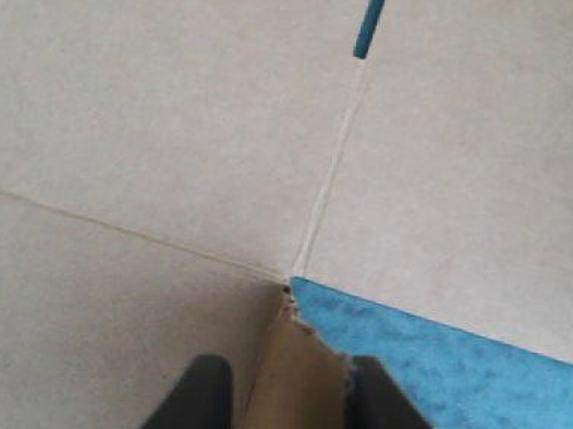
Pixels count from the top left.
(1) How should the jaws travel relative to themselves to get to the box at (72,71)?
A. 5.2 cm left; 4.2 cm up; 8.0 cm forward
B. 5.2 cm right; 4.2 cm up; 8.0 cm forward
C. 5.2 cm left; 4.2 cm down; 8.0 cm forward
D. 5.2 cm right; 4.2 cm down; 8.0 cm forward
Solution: A. 5.2 cm left; 4.2 cm up; 8.0 cm forward
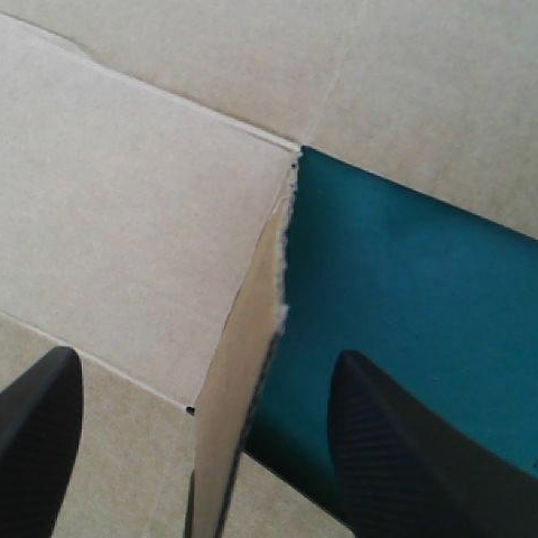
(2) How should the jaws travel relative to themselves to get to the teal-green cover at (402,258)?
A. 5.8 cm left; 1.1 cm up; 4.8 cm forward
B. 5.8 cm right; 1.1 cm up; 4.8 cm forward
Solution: B. 5.8 cm right; 1.1 cm up; 4.8 cm forward
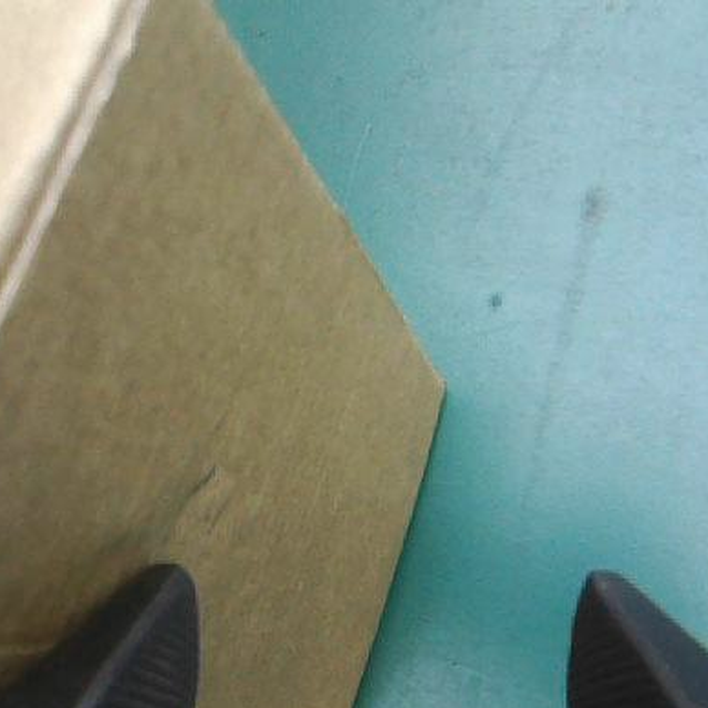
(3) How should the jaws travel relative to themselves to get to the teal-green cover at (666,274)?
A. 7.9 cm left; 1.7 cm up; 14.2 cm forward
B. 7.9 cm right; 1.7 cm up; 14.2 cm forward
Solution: B. 7.9 cm right; 1.7 cm up; 14.2 cm forward
